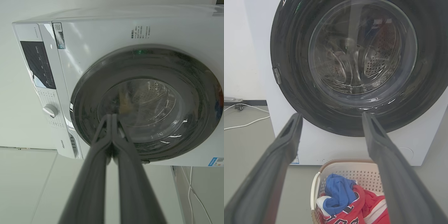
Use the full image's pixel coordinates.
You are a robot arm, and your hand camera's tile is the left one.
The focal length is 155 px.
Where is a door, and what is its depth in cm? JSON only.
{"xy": [200, 93], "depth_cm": 43.2}
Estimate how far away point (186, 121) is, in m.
0.524
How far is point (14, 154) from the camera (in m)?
1.693
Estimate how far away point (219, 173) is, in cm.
85.2
